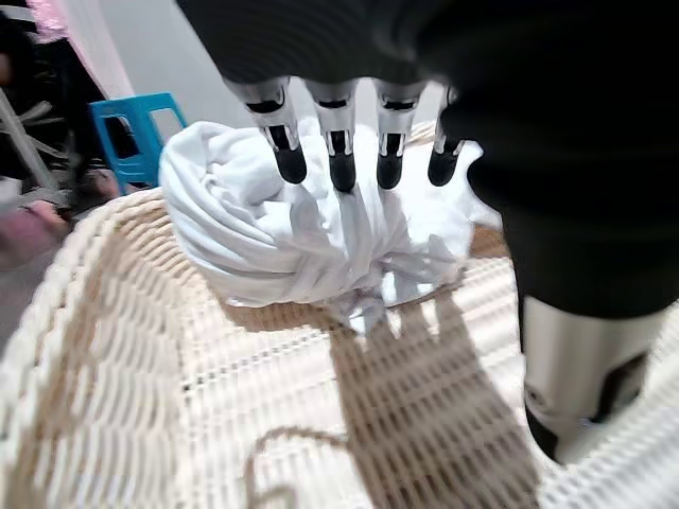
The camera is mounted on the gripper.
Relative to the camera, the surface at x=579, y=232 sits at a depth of 54 mm.
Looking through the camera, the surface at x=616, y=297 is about 57 mm away.
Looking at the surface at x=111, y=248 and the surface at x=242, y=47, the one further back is the surface at x=111, y=248.
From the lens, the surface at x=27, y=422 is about 108 mm away.
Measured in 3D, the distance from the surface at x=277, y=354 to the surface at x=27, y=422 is 113 mm.
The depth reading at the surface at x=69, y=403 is 128 mm.
